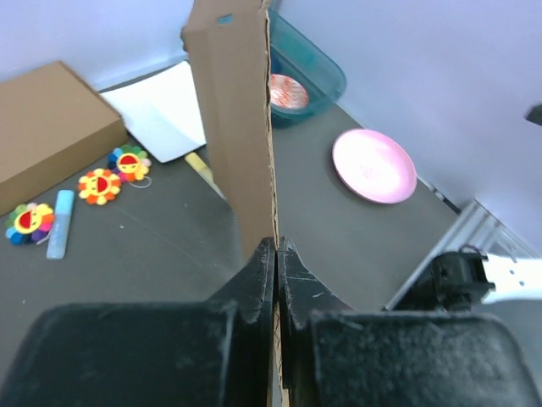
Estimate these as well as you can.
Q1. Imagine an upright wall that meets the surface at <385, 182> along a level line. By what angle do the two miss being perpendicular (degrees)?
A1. 3°

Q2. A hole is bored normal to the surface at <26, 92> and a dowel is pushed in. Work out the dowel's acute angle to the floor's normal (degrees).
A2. 1°

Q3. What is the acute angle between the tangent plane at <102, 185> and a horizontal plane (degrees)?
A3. 8°

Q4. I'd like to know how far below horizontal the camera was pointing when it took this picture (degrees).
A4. 59°

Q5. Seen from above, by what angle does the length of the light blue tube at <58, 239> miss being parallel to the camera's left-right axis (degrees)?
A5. 84°

